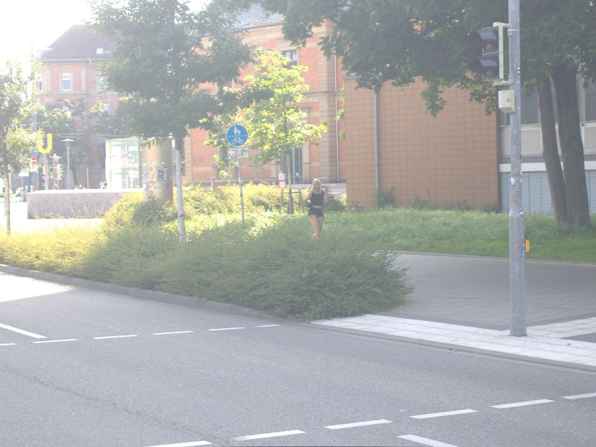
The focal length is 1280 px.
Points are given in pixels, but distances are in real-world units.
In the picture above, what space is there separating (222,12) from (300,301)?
637 centimetres

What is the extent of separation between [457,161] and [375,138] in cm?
359

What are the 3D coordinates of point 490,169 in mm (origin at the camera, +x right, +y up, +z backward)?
(6029, 1682, -39880)

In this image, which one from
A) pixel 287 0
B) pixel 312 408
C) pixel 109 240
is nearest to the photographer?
pixel 312 408

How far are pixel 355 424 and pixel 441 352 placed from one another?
4167 millimetres

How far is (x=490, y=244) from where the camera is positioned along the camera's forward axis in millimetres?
24407

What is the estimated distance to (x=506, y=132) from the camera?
39.4 metres

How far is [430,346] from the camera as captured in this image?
42.5ft

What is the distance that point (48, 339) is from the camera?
553 inches

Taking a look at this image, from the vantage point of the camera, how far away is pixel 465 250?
24.4m

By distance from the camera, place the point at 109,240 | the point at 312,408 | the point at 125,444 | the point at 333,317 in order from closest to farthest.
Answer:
the point at 125,444 < the point at 312,408 < the point at 333,317 < the point at 109,240

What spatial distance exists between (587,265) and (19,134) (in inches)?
644

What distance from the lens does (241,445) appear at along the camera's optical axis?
25.9ft

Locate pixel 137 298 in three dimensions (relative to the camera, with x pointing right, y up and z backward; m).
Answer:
(-2.47, -1.14, -19.63)

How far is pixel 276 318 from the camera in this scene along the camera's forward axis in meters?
15.9

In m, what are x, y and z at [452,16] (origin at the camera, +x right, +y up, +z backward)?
(3.10, 4.13, -25.67)

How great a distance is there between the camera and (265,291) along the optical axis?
16276 millimetres

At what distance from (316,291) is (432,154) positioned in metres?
26.4

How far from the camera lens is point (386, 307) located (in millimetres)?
15988

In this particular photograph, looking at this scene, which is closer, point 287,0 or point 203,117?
point 203,117

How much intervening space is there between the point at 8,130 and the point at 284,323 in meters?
16.2

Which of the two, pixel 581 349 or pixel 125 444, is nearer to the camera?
pixel 125 444

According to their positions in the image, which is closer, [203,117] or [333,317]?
[333,317]
